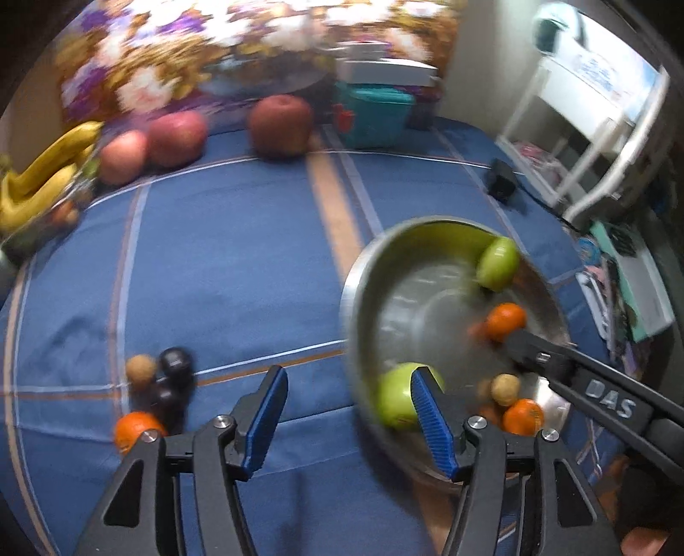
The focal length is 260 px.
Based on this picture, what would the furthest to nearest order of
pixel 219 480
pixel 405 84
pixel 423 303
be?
pixel 405 84, pixel 423 303, pixel 219 480

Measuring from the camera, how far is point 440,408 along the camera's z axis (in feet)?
0.271

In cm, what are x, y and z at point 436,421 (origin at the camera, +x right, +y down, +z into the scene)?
(3.1, 4.1, 7.9)

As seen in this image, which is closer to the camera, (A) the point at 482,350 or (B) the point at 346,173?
(A) the point at 482,350

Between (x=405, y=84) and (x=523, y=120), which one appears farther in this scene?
(x=523, y=120)

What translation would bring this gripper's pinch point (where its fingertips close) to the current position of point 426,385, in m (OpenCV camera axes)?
(0.032, -0.001, -0.033)

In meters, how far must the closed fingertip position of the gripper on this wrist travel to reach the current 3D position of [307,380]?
0.050

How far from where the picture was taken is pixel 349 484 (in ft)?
0.469

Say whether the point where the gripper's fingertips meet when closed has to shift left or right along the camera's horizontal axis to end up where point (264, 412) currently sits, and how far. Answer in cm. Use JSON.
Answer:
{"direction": "left", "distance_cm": 2.9}

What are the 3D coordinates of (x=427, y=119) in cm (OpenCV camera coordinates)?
(13.5, -30.3, 34.7)

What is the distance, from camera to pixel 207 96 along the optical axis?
22.4 centimetres

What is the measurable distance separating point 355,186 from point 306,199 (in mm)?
58

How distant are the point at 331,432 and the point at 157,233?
0.228 metres

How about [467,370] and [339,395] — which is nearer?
[339,395]

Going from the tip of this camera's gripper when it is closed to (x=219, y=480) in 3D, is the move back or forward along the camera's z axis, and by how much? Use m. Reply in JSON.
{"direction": "back", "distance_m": 0.081}

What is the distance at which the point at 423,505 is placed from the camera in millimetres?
141

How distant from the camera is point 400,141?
0.325 meters

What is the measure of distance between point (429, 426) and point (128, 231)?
0.293 m

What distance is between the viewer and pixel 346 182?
25.7cm

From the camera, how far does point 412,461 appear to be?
129 millimetres

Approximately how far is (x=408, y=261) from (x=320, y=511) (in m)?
0.203

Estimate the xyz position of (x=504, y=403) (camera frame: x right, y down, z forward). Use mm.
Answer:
(128, 83, 173)

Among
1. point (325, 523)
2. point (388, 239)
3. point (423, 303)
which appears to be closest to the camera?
point (325, 523)

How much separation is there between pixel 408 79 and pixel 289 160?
7.13 inches

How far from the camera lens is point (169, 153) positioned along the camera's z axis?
0.211 meters

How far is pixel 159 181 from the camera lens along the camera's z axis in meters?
0.220

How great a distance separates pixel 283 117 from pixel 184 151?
119mm
